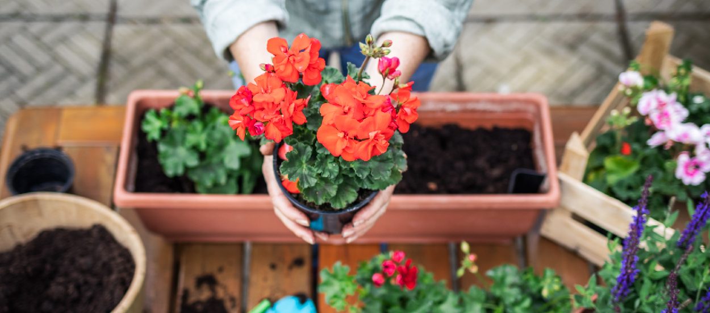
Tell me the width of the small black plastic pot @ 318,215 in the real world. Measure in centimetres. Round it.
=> 10 centimeters
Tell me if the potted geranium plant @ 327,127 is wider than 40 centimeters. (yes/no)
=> no
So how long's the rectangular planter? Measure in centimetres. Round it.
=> 59 centimeters
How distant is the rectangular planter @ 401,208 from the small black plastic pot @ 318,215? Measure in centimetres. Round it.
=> 21 centimeters
